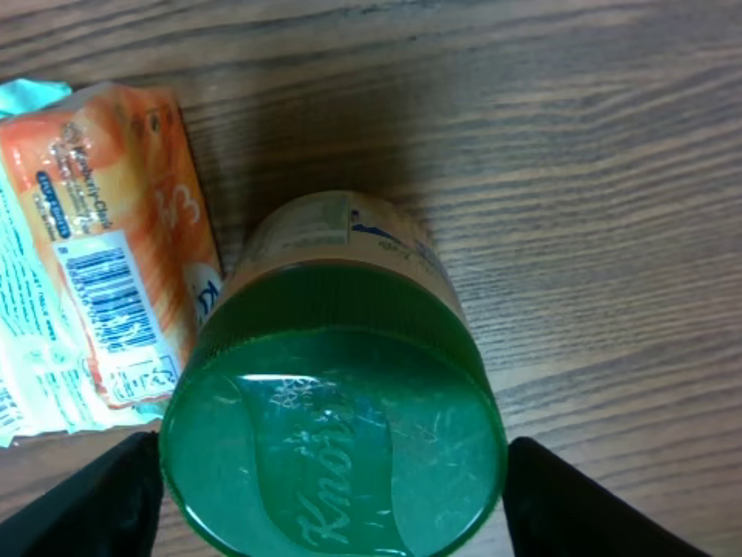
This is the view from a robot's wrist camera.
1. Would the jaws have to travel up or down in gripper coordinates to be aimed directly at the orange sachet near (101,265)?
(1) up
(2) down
1
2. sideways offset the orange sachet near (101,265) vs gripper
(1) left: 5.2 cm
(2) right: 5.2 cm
1
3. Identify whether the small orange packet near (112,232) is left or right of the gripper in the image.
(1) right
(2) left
2
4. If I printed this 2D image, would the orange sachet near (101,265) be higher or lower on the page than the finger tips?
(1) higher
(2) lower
1
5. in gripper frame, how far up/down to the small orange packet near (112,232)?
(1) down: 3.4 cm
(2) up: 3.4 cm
2
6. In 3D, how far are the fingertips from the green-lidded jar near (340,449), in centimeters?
0.9 cm.
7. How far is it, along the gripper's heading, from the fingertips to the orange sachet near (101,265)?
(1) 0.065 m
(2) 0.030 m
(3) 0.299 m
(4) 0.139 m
2
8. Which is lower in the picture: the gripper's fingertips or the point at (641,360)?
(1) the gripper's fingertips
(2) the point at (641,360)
1
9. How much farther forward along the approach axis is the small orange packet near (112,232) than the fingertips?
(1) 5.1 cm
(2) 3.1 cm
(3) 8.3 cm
2
